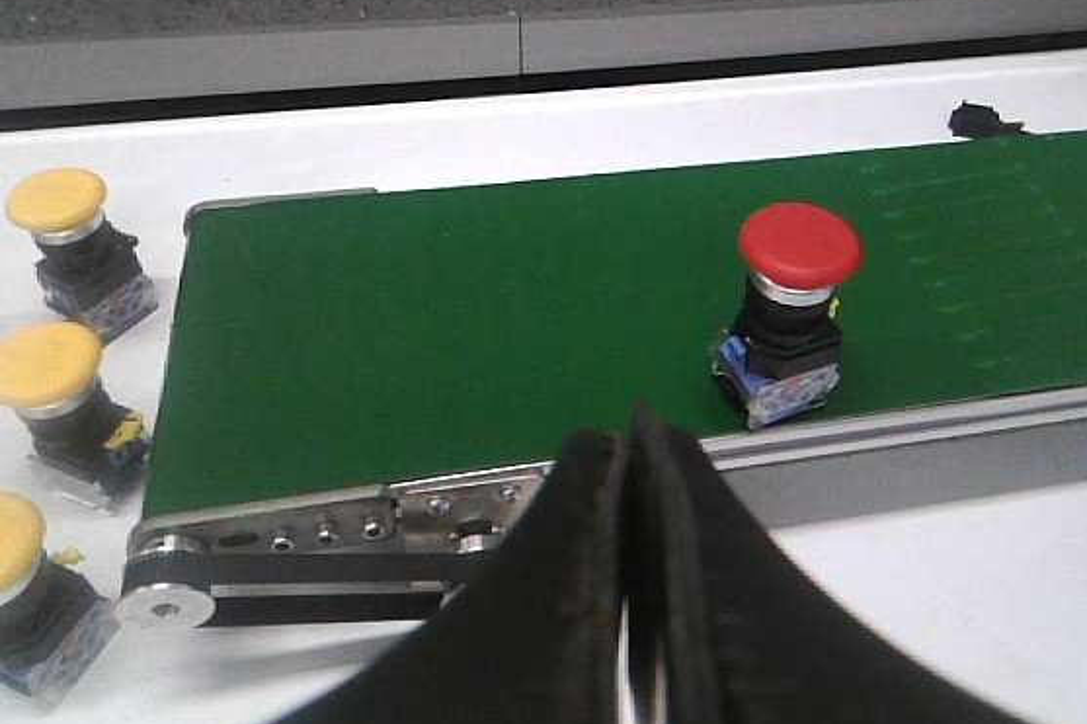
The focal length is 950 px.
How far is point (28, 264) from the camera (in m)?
0.473
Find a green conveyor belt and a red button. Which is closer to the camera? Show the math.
Green conveyor belt: pixel (371, 338), depth ≈ 36.3 cm
Red button: pixel (795, 244), depth ≈ 30.4 cm
Compare the depths: 30.4 < 36.3
Closer to the camera: red button
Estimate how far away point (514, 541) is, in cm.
8.8
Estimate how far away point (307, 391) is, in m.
0.344
